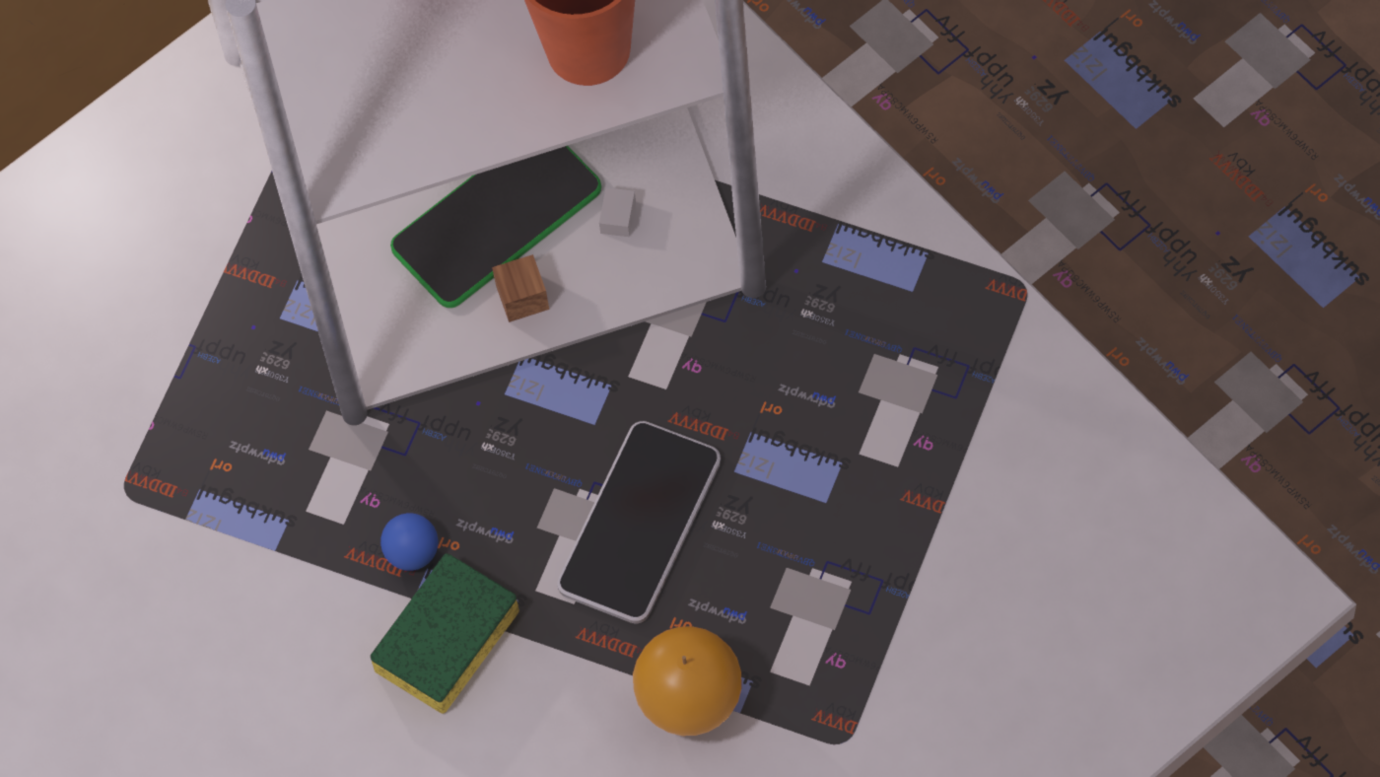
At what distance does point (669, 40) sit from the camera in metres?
3.077

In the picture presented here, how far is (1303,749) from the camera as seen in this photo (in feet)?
12.623

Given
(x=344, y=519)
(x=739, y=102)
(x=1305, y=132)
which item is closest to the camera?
(x=739, y=102)

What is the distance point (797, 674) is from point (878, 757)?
0.082 meters

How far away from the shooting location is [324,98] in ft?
10.079

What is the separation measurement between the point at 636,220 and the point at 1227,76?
0.935 m

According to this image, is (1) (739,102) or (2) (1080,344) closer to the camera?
(1) (739,102)

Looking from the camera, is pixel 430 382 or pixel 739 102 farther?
pixel 430 382

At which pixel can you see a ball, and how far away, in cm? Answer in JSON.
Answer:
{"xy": [409, 541], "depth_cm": 321.7}

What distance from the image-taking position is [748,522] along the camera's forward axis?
128.04 inches

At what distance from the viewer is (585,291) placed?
3328 mm

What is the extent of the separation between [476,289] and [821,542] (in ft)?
1.031

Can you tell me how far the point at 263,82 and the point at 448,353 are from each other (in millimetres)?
508

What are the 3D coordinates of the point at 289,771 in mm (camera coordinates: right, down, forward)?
(-275, 263, 3192)

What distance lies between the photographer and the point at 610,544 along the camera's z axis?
3.241m

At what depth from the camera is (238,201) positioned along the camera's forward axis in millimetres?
3379

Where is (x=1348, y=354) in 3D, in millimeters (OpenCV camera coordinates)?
(566, -29, 3996)

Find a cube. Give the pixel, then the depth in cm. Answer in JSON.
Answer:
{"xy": [520, 288], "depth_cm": 329.8}

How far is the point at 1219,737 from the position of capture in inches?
151.80
